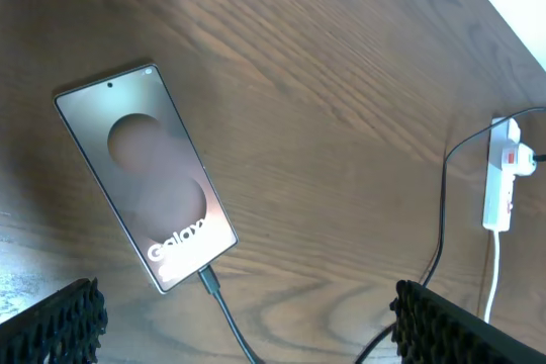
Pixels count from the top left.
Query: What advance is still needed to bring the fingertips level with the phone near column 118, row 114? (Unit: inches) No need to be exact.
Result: About 6 in, forward only.
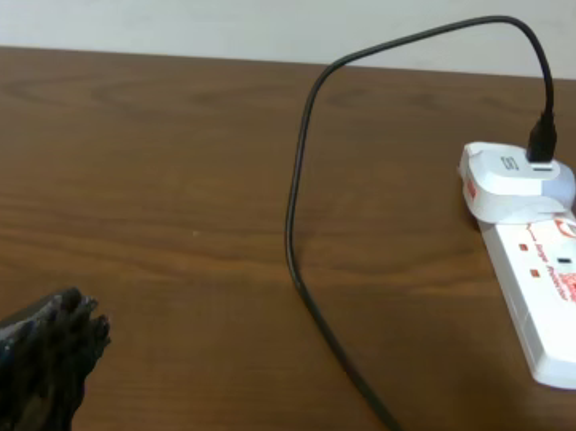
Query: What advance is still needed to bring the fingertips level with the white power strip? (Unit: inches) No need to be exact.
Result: About 7 in, forward only.
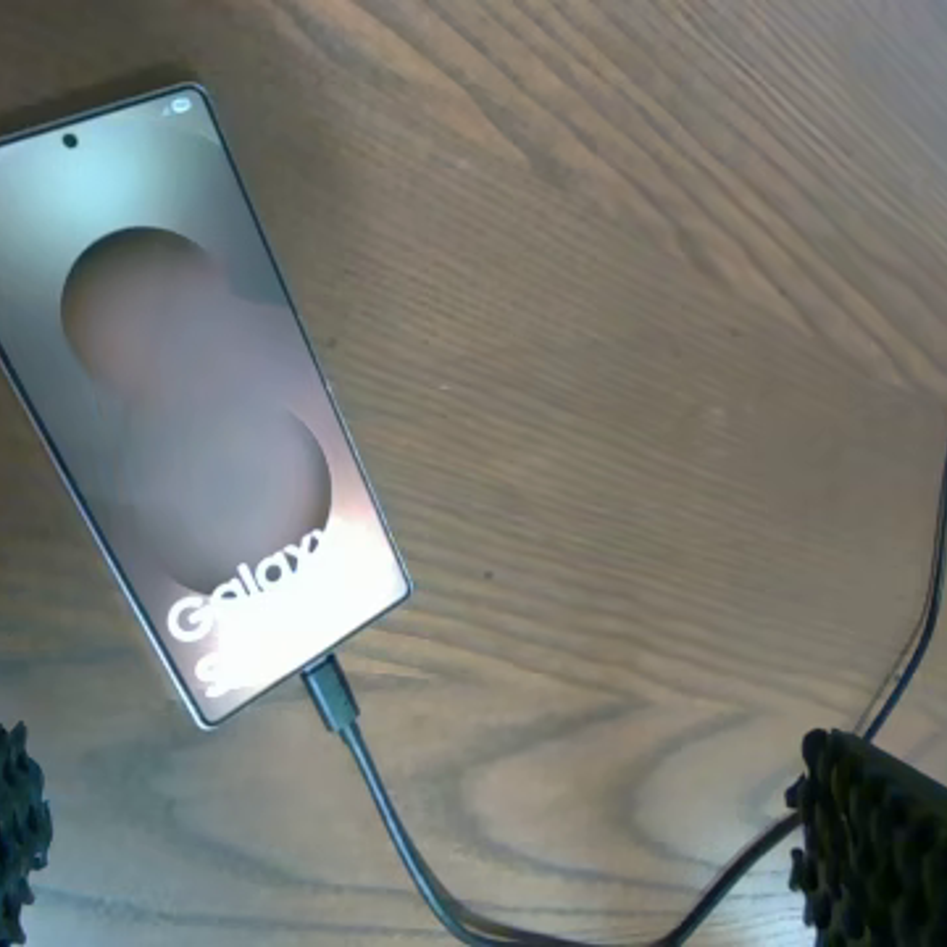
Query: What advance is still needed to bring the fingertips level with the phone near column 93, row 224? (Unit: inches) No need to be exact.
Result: About 6 in, forward only.
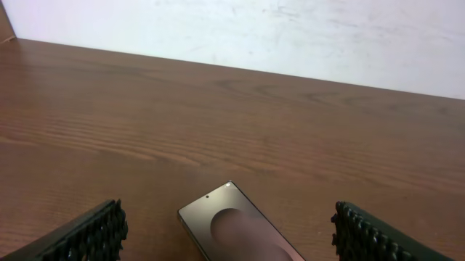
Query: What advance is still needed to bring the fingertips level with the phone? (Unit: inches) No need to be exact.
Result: About 4 in, forward only.
